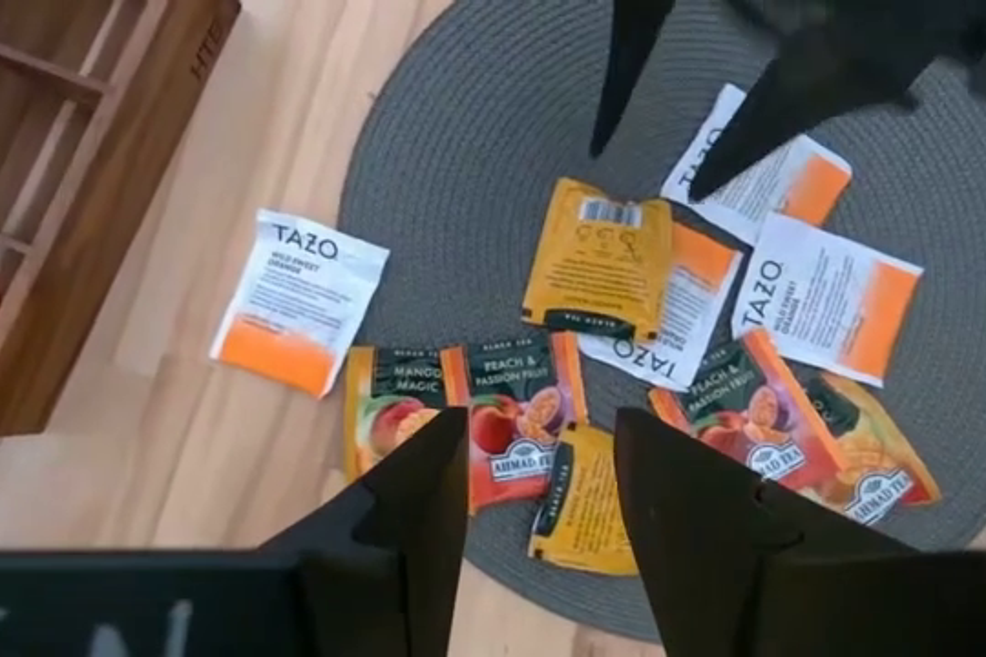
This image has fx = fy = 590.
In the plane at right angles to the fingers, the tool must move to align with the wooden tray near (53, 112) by 23 centimeters left and 6 centimeters up.
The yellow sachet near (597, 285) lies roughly 18 centimeters from the fingertips.
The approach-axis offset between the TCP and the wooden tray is 21 centimeters.
